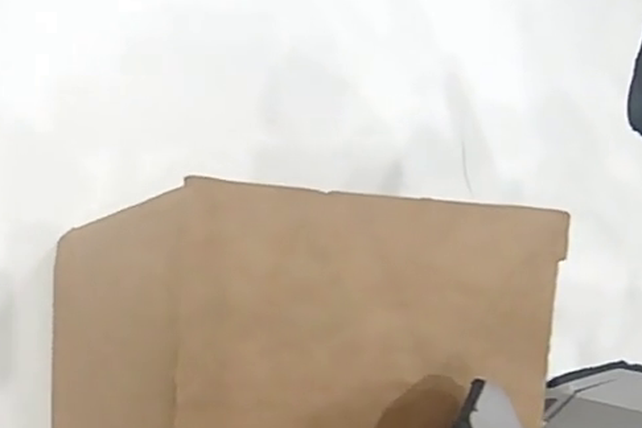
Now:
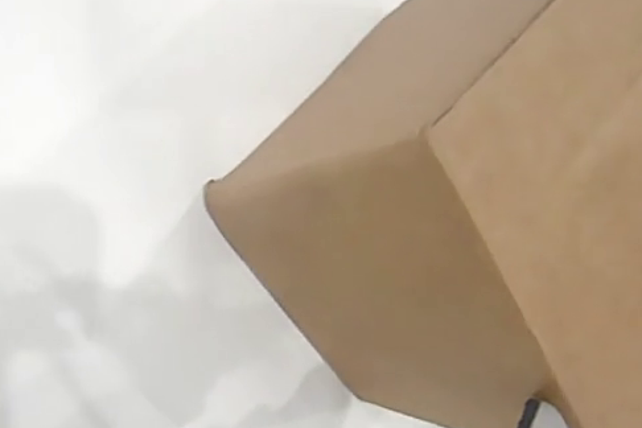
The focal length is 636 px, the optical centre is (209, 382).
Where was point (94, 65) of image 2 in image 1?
[37, 259]
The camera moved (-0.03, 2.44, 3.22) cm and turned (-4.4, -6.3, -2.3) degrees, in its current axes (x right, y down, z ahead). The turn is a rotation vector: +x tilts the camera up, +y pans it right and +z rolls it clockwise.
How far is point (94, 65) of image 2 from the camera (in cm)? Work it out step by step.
In image 1: (37, 259)
Lens distortion: small
With the camera's turn undone = (37, 259) rotated by (4.4, 6.3, 2.3) degrees = (114, 205)
Disparity in y = 205 − 65 = 140 px
Pixels from centre = 205 − 382 = -177 px
Depth = (focal length × move down − pixels from centre × move ahead) / disparity = (636 × 2.44 − (-177) × 3.22) / 140 = (1551.84 − (-569.94)) / 140 = 2121.78 / 140 = 15.2 cm
